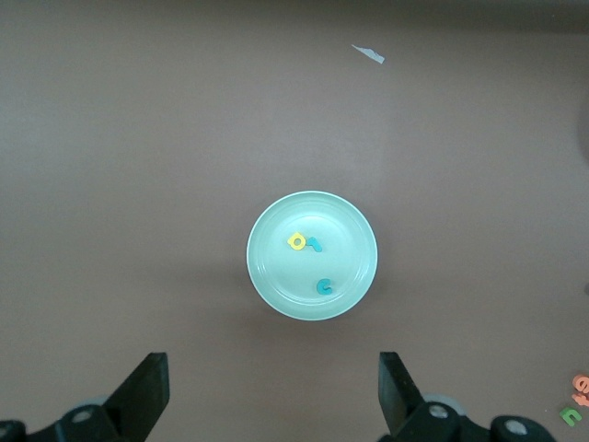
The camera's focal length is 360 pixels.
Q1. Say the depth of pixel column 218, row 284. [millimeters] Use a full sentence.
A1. Pixel column 218, row 284 appears at a camera distance of 572 mm.

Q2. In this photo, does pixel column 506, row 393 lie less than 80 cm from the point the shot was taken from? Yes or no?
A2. yes

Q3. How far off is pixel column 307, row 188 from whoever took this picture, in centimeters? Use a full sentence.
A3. The distance between the lens and pixel column 307, row 188 is 55.8 cm.

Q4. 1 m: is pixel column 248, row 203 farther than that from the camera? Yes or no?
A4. no

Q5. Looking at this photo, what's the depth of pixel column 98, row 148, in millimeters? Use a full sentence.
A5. From the viewpoint of this photo, pixel column 98, row 148 is 563 mm away.

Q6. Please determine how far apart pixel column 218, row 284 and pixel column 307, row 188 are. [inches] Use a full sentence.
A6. Between pixel column 218, row 284 and pixel column 307, row 188, the distance is 8.2 in.

